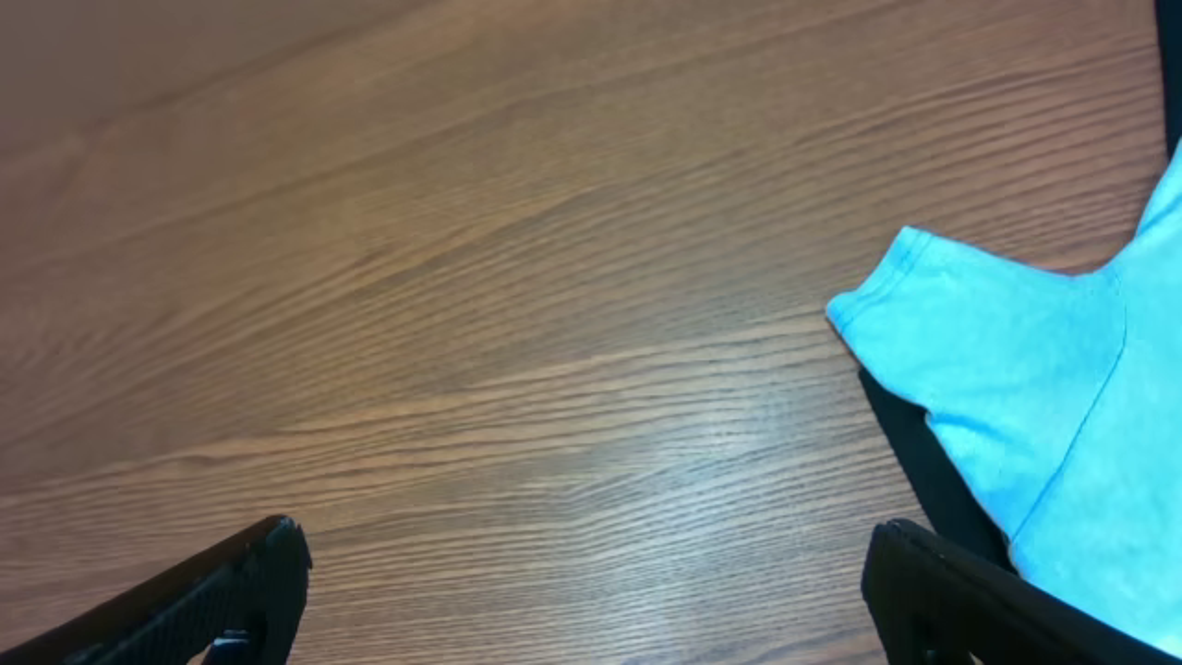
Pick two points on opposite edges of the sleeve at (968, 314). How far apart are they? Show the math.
True size ~ 12.4 cm
Endpoints: (893, 240), (1079, 425)
Apparent size = sqrt((1079 - 893)**2 + (425 - 240)**2) = 262 px
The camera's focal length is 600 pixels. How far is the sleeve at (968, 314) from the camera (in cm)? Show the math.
Distance = focal length * true size / apparent size = 600 * 12.4 / 262 = 28.4 cm
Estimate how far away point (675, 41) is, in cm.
44.6
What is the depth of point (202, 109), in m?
0.566
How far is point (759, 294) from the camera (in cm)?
35.3
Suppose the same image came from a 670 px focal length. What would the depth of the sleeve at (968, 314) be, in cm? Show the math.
Distance = focal length * true size / apparent size = 670 * 12.4 / 262 = 31.7 cm
